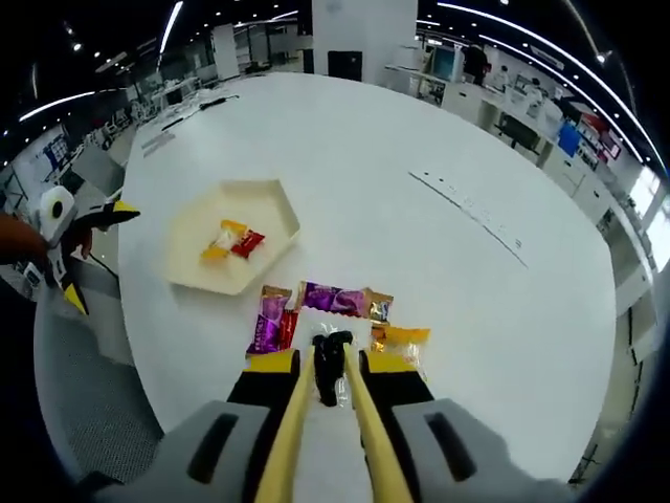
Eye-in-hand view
distance from the small red packet at (248, 244) to the orange-wrapped candy at (221, 244) is roughly 39mm
The real-world distance between the thin strip at (471, 208) and the cream hexagonal tray at (274, 201) is approximately 352mm.
Looking through the camera, the orange-wrapped candy at (221, 244) is about 273mm away.
Comparing the cream hexagonal tray at (274, 201) and the small red packet at (248, 244), the smaller distance from the camera belongs to the small red packet.
The thin strip at (471, 208) is farther from the camera than the spot at pixel (475, 343) by 134mm.
The depth of the spot at pixel (325, 161) is 416mm.
When the spot at pixel (264, 212) and the spot at pixel (199, 178) are compared by camera distance, the farther is the spot at pixel (199, 178).
Along the camera's viewing axis, the spot at pixel (266, 101) is 716mm out.
